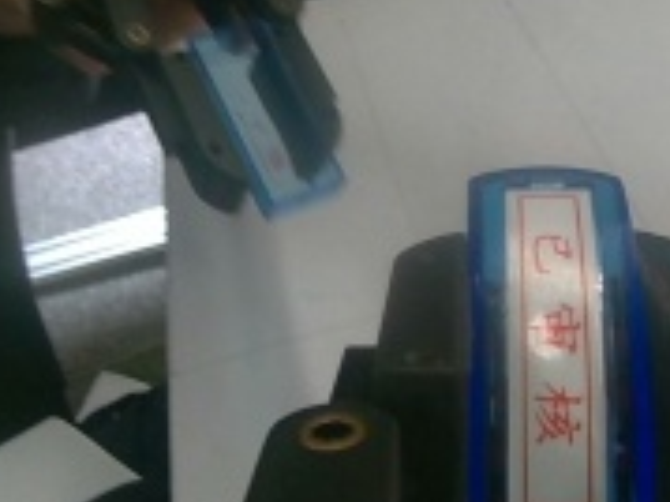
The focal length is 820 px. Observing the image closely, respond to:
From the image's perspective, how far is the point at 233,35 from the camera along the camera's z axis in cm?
22.9

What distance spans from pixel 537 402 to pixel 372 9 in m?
0.421

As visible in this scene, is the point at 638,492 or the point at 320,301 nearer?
the point at 638,492

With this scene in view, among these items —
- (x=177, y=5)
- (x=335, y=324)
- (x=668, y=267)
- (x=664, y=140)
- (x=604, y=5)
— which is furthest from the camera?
(x=604, y=5)

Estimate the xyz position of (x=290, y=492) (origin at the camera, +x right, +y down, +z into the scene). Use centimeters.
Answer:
(-0.3, 1.9, 6.4)

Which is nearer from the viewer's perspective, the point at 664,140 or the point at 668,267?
the point at 668,267

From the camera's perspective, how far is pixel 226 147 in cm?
21.6

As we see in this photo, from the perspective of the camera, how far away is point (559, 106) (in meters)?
0.383

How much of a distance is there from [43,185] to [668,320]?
1628mm

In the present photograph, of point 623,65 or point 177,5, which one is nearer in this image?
point 177,5

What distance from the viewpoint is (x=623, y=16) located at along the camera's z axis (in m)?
0.421

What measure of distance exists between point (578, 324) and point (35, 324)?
45.7cm

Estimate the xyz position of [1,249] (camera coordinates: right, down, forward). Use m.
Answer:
(-0.170, -0.001, 0.458)

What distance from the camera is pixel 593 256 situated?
0.299ft

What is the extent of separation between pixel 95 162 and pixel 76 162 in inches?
1.55

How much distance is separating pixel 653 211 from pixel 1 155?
0.311 metres

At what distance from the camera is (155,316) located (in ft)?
4.368

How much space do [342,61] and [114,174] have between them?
1.198 meters

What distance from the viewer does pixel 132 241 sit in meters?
1.443

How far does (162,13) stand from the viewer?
27.4cm

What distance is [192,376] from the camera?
32.5cm

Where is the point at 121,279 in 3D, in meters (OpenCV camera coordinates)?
(-0.337, 0.046, 1.398)

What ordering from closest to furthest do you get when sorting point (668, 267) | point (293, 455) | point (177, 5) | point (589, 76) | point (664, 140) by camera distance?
point (293, 455) < point (668, 267) < point (177, 5) < point (664, 140) < point (589, 76)
